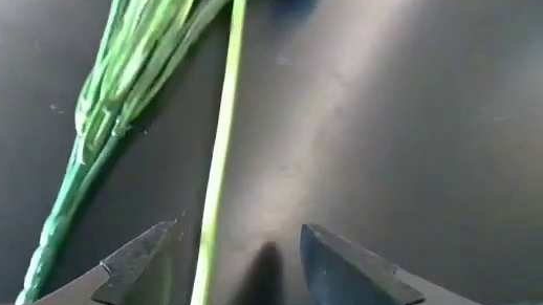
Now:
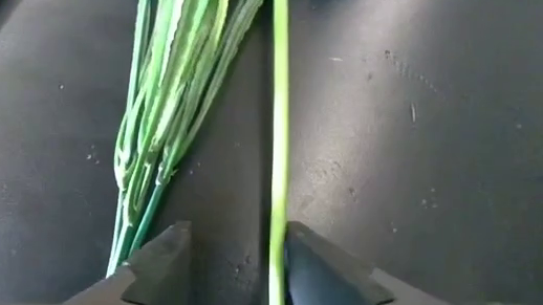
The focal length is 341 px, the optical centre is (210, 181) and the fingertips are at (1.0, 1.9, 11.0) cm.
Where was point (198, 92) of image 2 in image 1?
[160, 62]
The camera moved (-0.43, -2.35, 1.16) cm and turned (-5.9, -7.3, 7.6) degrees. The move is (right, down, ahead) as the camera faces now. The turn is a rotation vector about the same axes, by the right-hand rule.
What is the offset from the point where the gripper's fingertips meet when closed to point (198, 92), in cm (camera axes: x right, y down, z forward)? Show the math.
In image 1: (160, 62)
Lens distortion: small
Corrected for the turn = (160, 62) rotated by (5.9, 7.3, -7.6) degrees = (185, 28)
Disparity in y = 28 − 92 = -64 px
Pixels from centre = 28 − 181 = -153 px
Depth = (focal length × move down − pixels from centre × move ahead) / disparity = (341 × (-2.35) − (-153) × 1.16) / (-64) = (-801.35 − (-177.48)) / (-64) = -623.87 / (-64) = 9.7 cm
Right of the camera = (x − centre x) × depth / focal length = (198 − 210) × 9.7 / 341 = -0.3 cm
Down from the camera = (y − centre y) × depth / focal length = (92 − 181) × 9.7 / 341 = -2.5 cm
Offset = (right, down, depth) − fingertips = (-0.3, -2.5, 9.7) − (1.0, 1.9, 11.0) = (-1.3, -4.4, -1.3) cm
Is that point where the fingertips would close? no
